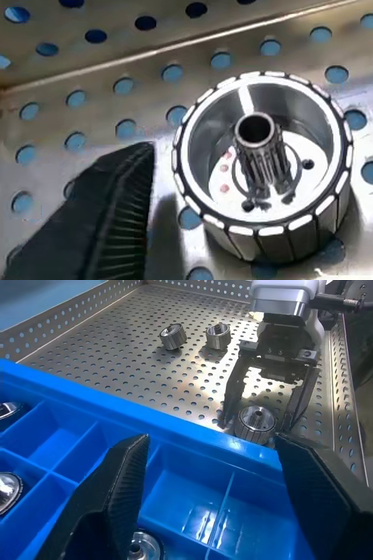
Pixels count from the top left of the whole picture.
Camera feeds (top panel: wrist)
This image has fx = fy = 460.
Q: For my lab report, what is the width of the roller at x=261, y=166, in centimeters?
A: 3.3
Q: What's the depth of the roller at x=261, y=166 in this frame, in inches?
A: 3.5
